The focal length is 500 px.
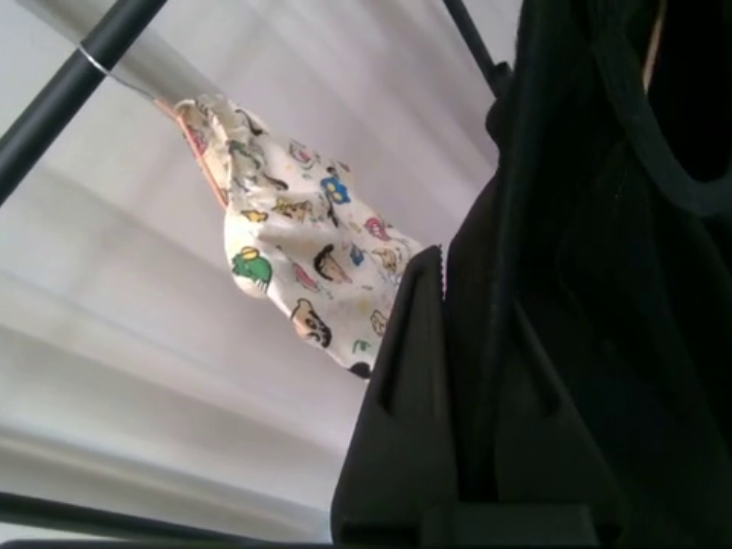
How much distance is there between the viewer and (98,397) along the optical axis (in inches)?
35.05

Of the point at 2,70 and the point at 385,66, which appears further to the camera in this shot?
the point at 385,66

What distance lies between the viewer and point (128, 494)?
0.969 m

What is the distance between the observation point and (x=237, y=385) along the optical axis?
108.0 centimetres

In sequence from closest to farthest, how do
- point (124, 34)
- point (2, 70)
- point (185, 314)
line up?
point (124, 34)
point (2, 70)
point (185, 314)

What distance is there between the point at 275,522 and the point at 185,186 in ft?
2.774

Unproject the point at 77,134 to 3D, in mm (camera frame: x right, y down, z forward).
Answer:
(-418, -203, 754)

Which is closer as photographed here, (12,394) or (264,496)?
(12,394)

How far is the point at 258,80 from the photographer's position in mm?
867

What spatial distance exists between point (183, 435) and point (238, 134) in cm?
74.4

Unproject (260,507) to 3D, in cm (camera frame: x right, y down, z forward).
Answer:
(-25.1, 55.5, 120.7)

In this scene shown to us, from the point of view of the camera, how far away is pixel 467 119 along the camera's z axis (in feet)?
4.023

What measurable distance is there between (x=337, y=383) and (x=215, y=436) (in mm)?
319

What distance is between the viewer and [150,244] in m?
0.868

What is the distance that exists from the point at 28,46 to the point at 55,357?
45.8cm

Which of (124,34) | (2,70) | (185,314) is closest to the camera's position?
(124,34)

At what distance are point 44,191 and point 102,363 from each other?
0.302 meters

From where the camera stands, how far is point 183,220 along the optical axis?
89.2 centimetres

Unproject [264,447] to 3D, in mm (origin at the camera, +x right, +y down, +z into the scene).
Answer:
(-233, 400, 1171)

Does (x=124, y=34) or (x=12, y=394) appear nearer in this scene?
(x=124, y=34)

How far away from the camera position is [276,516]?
1243 millimetres

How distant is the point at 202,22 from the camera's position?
0.778 meters

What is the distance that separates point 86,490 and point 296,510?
0.542 meters
